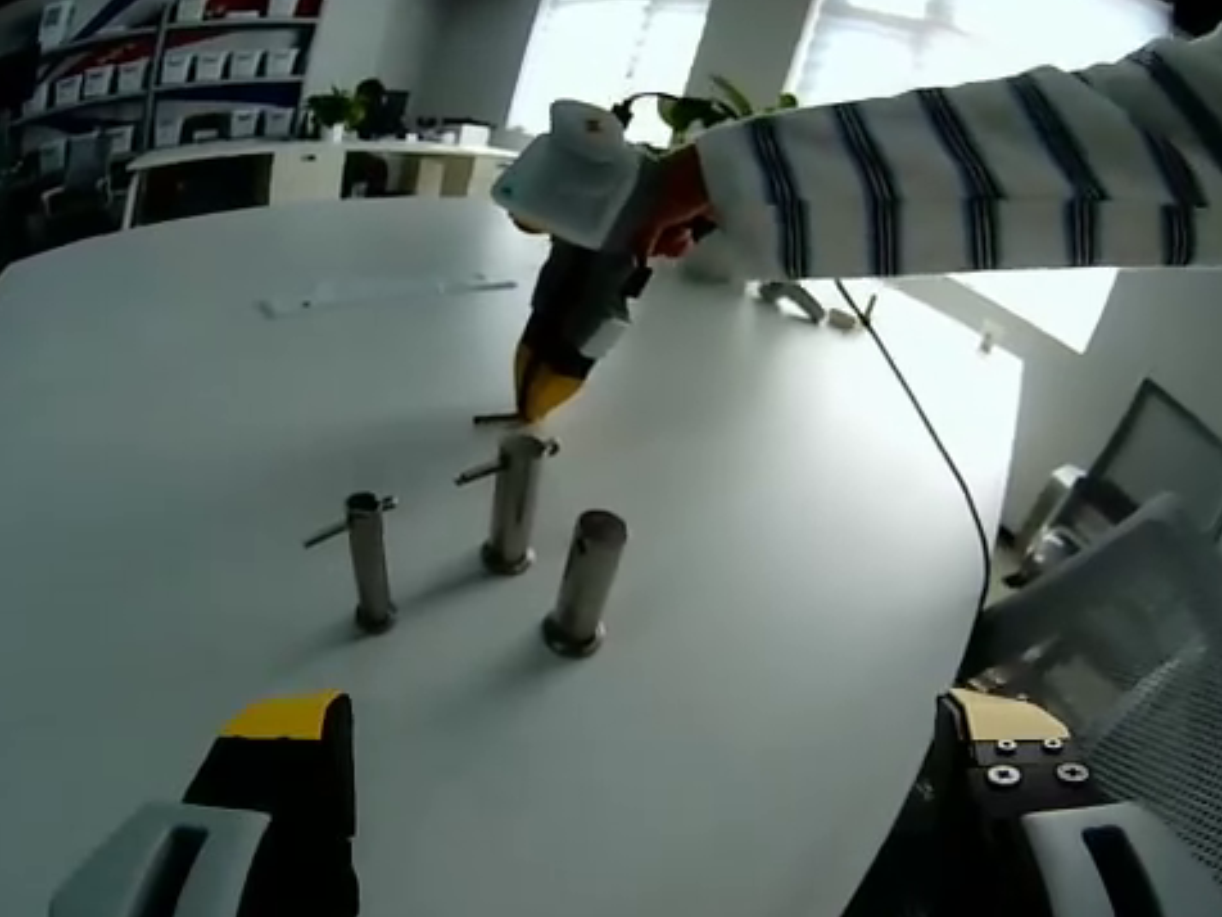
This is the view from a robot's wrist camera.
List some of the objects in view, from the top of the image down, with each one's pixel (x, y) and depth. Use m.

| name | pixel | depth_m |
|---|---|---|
| white storage box | [278, 122] | 3.165 |
| metal cylindrical pin | [365, 535] | 0.173 |
| metal cylindrical pin | [507, 550] | 0.243 |
| metal cylindrical pin | [571, 628] | 0.214 |

